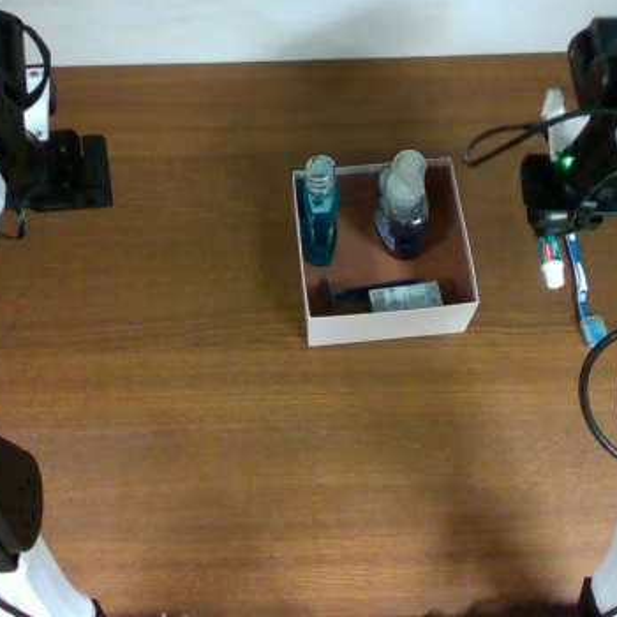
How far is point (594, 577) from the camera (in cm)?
69.9
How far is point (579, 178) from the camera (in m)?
0.725
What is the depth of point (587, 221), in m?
0.780
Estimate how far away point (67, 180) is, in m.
0.702
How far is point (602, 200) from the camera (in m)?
0.746
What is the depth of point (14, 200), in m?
0.677
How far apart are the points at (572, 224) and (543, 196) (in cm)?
4.2
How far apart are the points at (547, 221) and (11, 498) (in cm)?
52.9
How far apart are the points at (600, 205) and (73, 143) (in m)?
0.486
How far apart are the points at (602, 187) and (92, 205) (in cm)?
45.8
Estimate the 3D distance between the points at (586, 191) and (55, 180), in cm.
47.4
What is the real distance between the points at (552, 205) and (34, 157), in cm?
46.3
